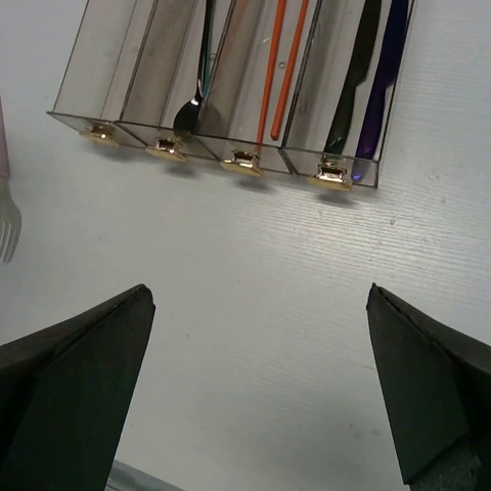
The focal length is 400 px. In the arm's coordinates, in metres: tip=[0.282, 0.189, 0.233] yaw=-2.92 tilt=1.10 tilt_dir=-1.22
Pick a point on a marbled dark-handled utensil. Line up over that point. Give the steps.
Marbled dark-handled utensil: pixel (397, 19)
Spot straight below the gripper: (328, 316)
Error right in the picture ≈ 0.072 m
Error up in the picture ≈ 0.279 m
Picture right, in the arm's axes = (cos(yaw), sin(yaw)) = (cos(-2.92), sin(-2.92)) = (-0.976, -0.220)
Picture up, in the arm's axes = (-sin(yaw), cos(yaw)) = (0.220, -0.976)
Move = error right × picture right + error up × picture up = 0.072 × (-0.976, -0.220) + 0.279 × (0.220, -0.976) = (-0.009, -0.288) m
Goal = tip + move = (0.282, 0.189) + (-0.009, -0.288) = (0.273, -0.099) m
Distance to move = √((-0.009)² + (-0.288)²) = 0.288 m
Already lined up (within 0.02 m)? 0.288 ≥ 0.02, so no
